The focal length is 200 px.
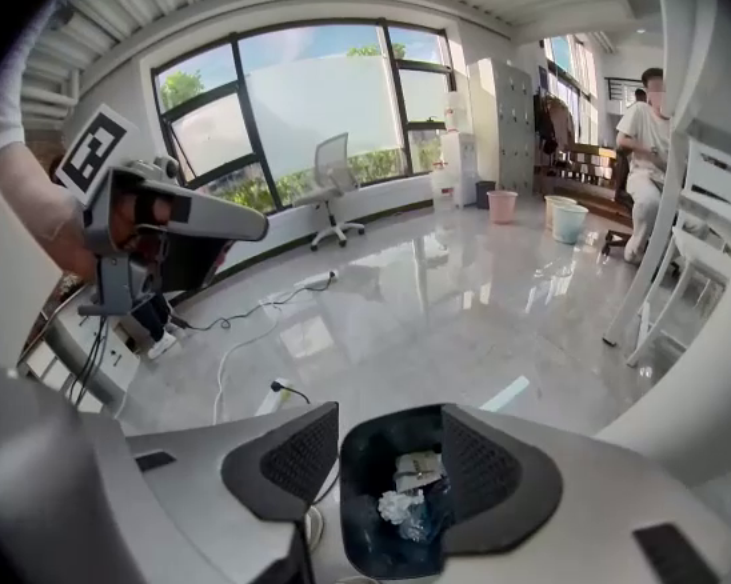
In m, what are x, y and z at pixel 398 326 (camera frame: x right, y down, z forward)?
(0.132, 0.139, 0.804)

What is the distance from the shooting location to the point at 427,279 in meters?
1.047

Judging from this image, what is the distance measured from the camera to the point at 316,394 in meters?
0.628

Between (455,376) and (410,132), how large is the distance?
290.7 cm

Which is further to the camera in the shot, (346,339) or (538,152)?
(538,152)

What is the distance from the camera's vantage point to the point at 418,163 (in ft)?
8.083

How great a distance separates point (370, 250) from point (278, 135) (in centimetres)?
170.4

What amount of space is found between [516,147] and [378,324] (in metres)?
3.033

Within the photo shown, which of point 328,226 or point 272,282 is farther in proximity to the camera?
point 328,226

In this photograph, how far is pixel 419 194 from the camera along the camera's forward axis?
2.338 meters

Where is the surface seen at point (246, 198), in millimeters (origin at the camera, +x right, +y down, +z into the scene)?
(-1340, -1049, 2028)

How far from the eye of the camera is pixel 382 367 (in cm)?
65.5

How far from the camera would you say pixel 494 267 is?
0.994m

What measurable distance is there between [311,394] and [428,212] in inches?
86.94

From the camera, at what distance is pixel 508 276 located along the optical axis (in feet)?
2.930

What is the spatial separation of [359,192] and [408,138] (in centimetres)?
110.0

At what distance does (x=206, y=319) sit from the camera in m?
1.342

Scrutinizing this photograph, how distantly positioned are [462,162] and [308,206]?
1.730 meters

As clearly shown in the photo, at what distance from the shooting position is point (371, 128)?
2103 millimetres

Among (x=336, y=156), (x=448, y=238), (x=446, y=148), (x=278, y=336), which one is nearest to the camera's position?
(x=278, y=336)

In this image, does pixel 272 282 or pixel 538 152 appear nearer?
pixel 272 282

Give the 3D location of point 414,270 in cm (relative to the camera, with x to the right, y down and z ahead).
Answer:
(28.5, -13.3, 116.2)

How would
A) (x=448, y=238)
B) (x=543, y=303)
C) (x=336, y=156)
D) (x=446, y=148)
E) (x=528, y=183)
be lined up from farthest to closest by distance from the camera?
(x=528, y=183), (x=446, y=148), (x=336, y=156), (x=448, y=238), (x=543, y=303)
